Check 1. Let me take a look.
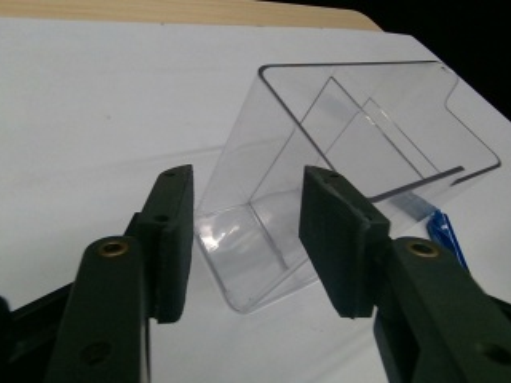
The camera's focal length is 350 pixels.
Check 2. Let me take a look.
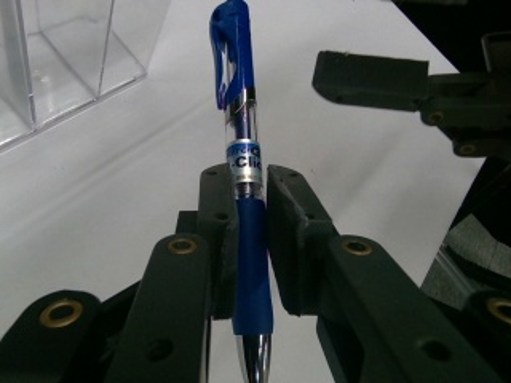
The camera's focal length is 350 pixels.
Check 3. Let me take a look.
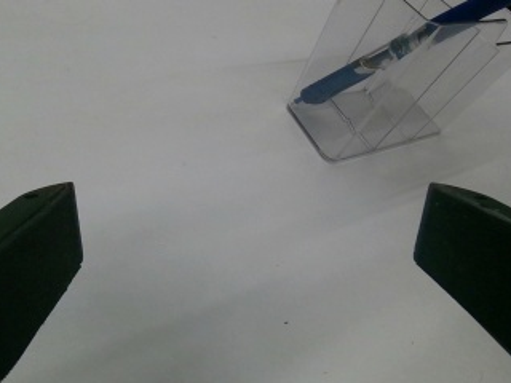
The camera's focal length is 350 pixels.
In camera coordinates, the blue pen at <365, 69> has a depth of 197 millimeters.
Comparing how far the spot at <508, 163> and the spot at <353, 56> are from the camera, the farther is the spot at <508, 163>.
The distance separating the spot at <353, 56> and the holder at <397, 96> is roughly 33 millimeters.
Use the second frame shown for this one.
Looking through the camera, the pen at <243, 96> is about 113 millimeters away.
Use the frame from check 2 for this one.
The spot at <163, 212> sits 197 millimeters from the camera.
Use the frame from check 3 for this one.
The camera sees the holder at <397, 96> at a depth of 201 millimeters.
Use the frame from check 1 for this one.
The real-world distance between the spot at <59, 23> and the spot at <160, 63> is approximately 80 millimeters.
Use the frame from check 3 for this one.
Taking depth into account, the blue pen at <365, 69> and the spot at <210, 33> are 149 millimeters apart.
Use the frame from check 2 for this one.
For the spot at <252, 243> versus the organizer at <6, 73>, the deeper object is the organizer at <6, 73>.
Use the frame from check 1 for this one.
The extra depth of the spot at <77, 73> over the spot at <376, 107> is 38 millimeters.
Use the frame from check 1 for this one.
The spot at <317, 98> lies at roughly 157 millimeters from the camera.
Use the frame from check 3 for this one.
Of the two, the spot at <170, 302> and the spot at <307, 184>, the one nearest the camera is the spot at <170, 302>.
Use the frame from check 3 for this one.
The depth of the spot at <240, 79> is 264 millimeters.
